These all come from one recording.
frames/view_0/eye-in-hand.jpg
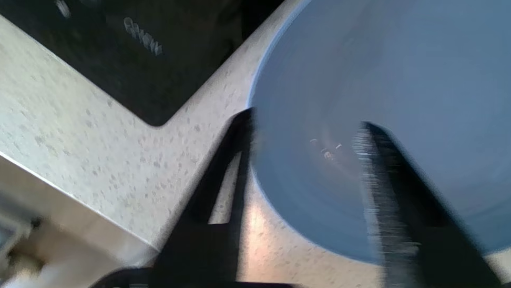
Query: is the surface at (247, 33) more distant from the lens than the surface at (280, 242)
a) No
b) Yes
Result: a
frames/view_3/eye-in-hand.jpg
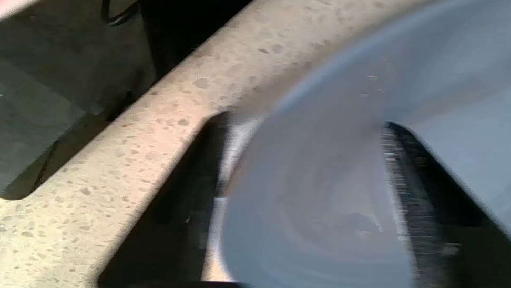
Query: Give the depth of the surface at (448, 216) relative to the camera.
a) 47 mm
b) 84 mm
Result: b
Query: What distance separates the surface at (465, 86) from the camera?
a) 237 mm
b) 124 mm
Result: b
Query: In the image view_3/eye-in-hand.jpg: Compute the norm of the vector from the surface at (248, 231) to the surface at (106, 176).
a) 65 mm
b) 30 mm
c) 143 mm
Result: a
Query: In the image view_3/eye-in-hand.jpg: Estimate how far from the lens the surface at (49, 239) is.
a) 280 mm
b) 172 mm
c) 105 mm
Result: b
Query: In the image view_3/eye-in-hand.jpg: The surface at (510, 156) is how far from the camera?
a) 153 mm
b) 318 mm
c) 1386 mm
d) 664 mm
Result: a
